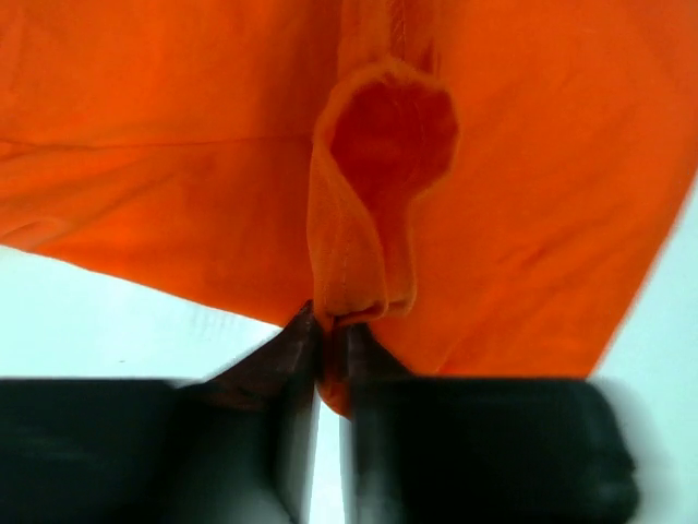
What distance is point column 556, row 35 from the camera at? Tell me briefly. 18.4 centimeters, roughly.
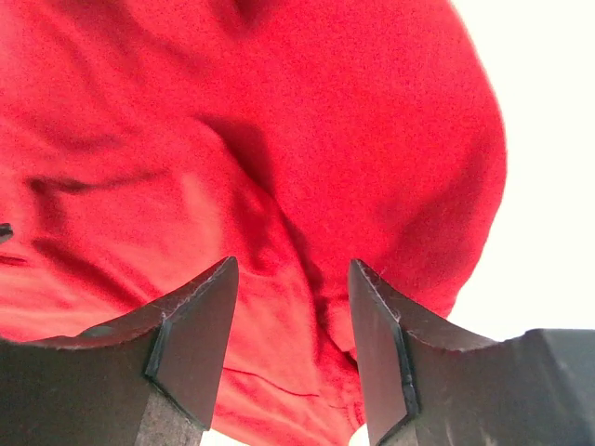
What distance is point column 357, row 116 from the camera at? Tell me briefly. 14.4 centimeters, roughly.
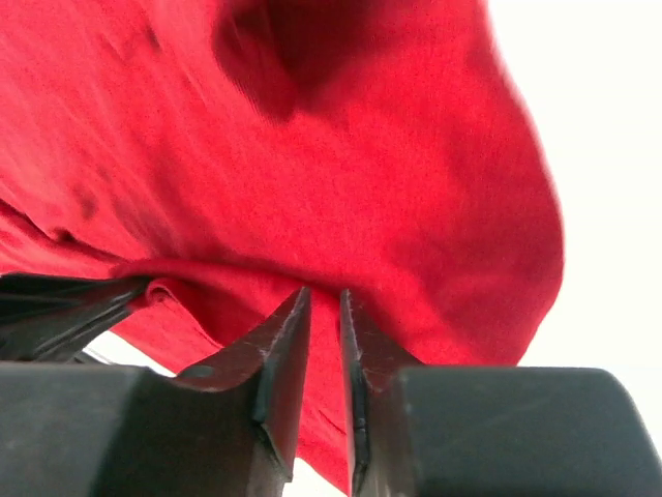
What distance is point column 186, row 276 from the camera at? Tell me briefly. 24.4 centimeters, roughly.
